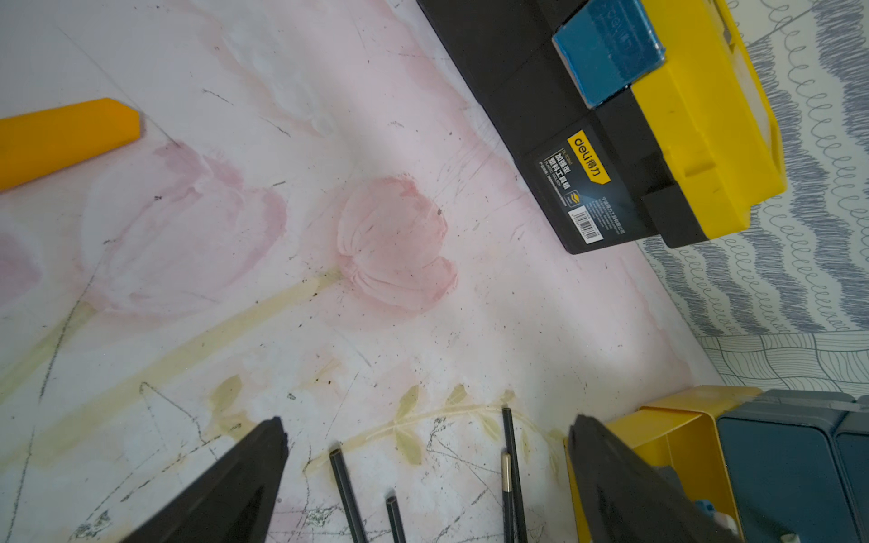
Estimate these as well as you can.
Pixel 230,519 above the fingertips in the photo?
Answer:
nope
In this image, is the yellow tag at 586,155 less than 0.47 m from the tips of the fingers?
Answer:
yep
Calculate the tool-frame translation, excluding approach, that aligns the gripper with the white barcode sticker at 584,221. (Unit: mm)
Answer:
171 mm to the right and 23 mm down
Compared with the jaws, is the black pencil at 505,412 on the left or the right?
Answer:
right
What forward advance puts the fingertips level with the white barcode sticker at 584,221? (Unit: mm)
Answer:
256 mm
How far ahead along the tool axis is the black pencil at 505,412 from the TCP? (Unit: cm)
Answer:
12.2 cm
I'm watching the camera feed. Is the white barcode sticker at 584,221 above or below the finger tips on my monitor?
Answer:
above
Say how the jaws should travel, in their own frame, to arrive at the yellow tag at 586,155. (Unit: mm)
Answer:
154 mm to the right, 43 mm up and 247 mm forward
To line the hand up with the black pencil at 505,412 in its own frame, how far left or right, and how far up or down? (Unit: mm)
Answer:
68 mm to the right and 141 mm down
